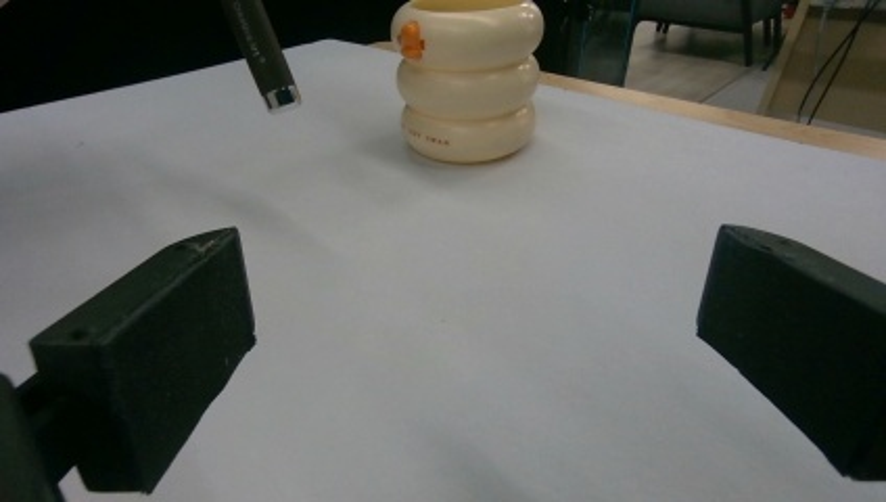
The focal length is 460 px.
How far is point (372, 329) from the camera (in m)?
0.205
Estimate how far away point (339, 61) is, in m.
0.571
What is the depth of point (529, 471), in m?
0.151
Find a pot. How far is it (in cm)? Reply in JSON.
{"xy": [469, 80], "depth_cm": 29.0}
